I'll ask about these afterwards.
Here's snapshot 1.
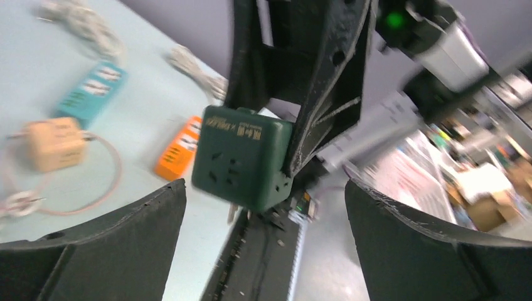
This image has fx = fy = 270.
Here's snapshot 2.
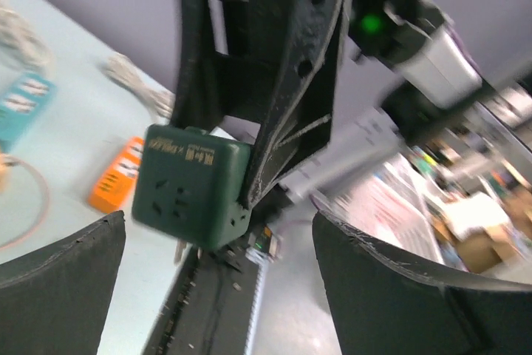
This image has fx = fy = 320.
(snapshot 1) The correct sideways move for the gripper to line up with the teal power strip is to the left.
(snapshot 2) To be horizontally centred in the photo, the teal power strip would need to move right.
